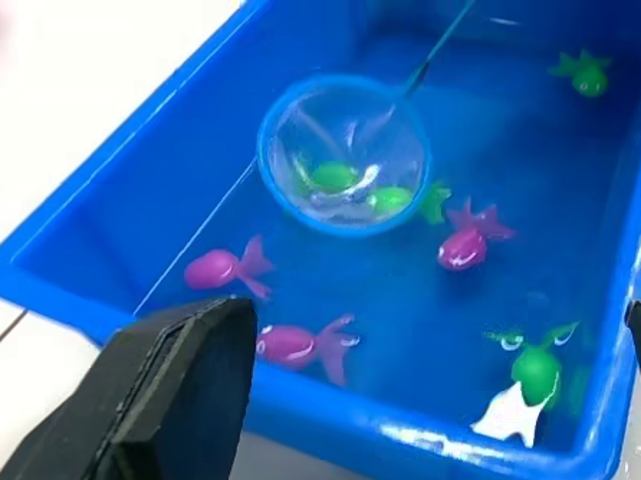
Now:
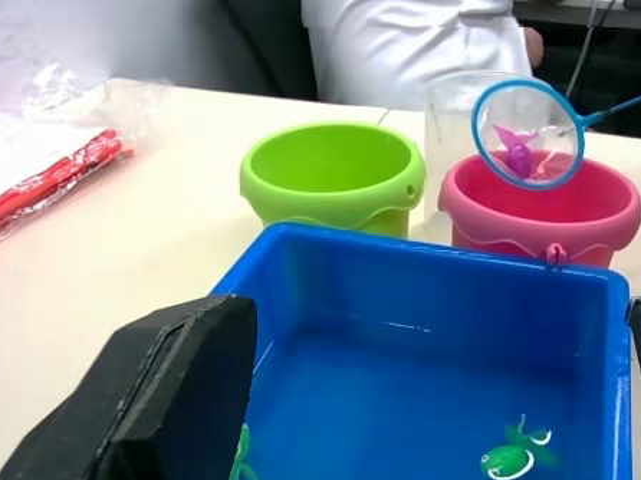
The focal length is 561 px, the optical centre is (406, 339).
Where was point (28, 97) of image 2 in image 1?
out of view
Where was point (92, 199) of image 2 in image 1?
out of view
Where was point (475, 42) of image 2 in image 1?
out of view
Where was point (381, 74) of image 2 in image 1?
out of view
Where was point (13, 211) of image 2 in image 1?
out of view
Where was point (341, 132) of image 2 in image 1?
out of view
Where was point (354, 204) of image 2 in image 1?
out of view
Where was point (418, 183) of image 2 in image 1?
out of view
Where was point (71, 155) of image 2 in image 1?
out of view
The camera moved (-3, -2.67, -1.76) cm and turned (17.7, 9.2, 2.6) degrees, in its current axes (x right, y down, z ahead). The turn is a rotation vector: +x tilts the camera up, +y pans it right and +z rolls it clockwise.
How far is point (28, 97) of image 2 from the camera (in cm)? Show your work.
Match in image 1: out of view, so can't triangulate
Depth ≈ 59.9 cm
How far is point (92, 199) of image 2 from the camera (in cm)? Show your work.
Match in image 1: out of view, so can't triangulate
Depth ≈ 50.3 cm
